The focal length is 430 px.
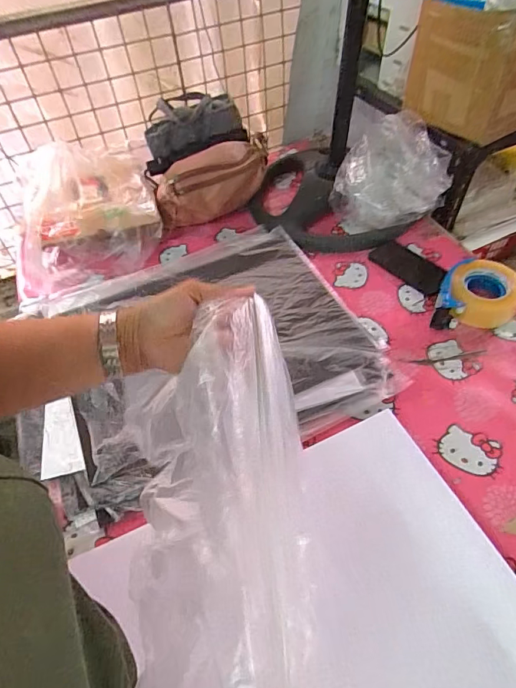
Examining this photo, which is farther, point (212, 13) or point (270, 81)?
point (270, 81)

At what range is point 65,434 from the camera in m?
0.664

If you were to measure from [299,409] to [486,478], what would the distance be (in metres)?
0.277

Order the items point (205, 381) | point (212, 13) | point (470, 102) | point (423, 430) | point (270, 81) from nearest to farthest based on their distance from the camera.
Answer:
point (205, 381) → point (423, 430) → point (470, 102) → point (212, 13) → point (270, 81)

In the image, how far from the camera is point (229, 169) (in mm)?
913

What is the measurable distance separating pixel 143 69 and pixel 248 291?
87.1cm

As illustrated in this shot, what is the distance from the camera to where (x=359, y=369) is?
72.0cm

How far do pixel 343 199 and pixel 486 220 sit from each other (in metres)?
0.379

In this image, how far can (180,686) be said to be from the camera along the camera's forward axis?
27.9 cm

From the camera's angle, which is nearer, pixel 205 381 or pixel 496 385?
pixel 205 381

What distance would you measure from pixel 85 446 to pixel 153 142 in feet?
2.483

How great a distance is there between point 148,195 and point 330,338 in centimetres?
53.1

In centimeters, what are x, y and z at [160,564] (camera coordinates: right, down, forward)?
(-8.5, 19.2, 37.3)

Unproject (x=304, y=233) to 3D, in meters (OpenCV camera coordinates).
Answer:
(0.101, -0.238, 0.922)

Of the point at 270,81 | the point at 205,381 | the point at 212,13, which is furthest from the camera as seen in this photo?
the point at 270,81

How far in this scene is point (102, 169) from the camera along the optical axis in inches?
39.14

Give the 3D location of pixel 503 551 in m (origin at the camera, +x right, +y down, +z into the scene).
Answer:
(0.309, 0.261, 0.538)

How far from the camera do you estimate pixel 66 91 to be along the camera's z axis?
0.925 meters

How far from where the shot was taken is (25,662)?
0.193m

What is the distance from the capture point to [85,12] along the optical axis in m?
0.837

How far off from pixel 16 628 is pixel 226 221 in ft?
2.979

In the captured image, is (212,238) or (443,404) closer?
(443,404)

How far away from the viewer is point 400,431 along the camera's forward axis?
1.978ft
